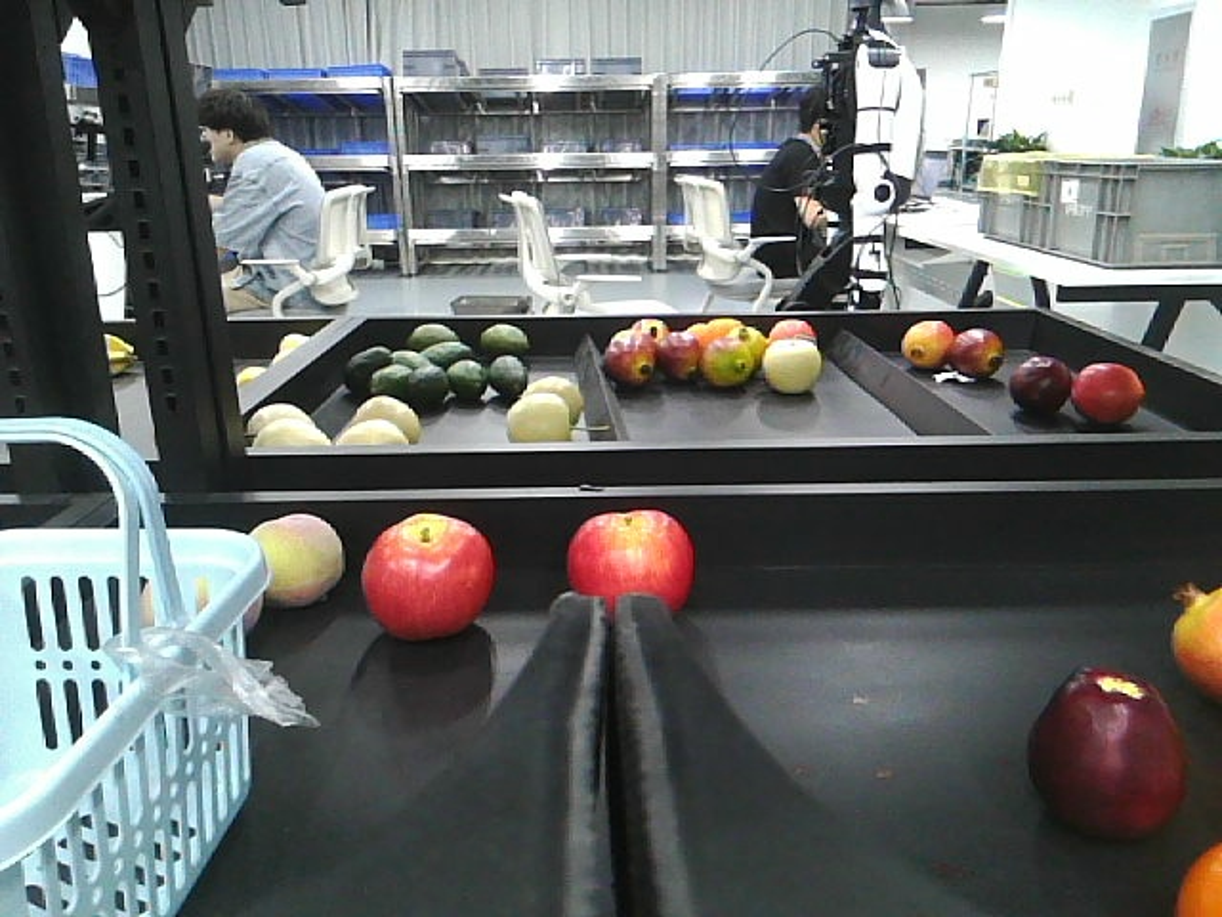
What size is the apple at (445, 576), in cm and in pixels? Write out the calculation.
Actual span: about 9.6 cm
Opposite edges: (361, 576), (493, 576)
Span in the image = 493 - 361 = 132 px
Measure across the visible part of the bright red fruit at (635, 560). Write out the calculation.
Actual span: about 9.6 cm
Opposite edges: (568, 560), (694, 560)
Span in the image = 694 - 568 = 126 px
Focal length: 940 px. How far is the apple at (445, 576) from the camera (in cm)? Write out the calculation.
Depth = focal length * actual span / span in the image = 940 * 9.6 / 132 = 68.4 cm
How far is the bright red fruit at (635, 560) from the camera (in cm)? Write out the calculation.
Depth = focal length * actual span / span in the image = 940 * 9.6 / 126 = 71.6 cm
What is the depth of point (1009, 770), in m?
0.56
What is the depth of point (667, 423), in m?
1.22
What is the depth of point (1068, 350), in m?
1.46
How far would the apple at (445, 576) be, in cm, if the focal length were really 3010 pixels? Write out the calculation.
Depth = focal length * actual span / span in the image = 3010 * 9.6 / 132 = 218.9 cm
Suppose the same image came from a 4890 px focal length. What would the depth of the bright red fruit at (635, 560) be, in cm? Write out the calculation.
Depth = focal length * actual span / span in the image = 4890 * 9.6 / 126 = 372.6 cm
